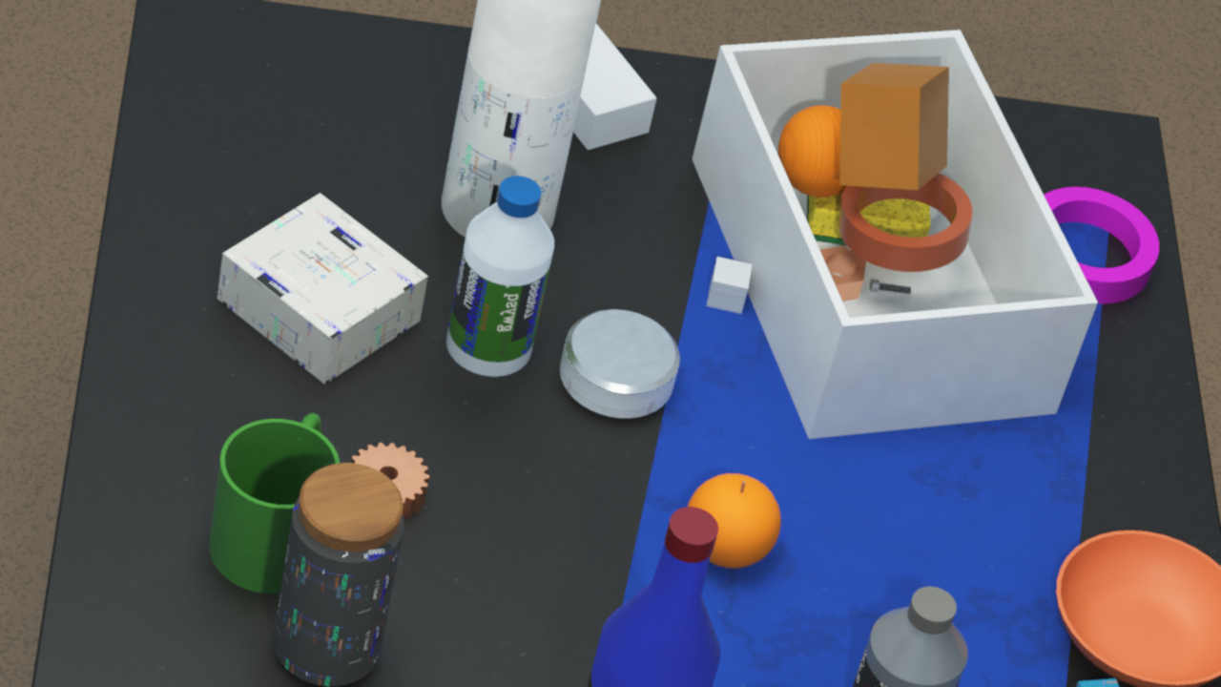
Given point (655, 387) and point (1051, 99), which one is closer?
point (655, 387)

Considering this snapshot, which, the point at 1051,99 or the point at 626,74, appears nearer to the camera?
the point at 626,74

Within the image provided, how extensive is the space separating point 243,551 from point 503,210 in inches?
12.29

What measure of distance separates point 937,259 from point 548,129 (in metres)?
0.311

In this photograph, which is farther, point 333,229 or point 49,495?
point 49,495

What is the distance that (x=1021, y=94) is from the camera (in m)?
3.955

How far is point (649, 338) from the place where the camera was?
8.592ft

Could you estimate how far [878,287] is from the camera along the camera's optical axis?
8.969 feet

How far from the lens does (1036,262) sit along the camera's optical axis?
267.7cm

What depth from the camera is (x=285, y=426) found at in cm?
243.1

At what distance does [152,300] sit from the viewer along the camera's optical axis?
8.568ft

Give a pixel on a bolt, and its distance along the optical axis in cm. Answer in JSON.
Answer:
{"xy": [888, 287], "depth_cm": 273.7}

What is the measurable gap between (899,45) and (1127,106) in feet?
4.095

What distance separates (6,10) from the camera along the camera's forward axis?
12.387 feet

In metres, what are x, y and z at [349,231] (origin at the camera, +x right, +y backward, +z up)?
(-0.192, -2.625, 0.083)

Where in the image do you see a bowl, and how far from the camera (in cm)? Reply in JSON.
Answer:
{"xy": [1144, 608], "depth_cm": 255.6}

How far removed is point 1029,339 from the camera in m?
2.609

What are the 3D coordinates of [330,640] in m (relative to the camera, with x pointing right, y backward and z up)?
(-0.185, -2.349, -0.196)

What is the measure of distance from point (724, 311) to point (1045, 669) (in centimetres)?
38.8
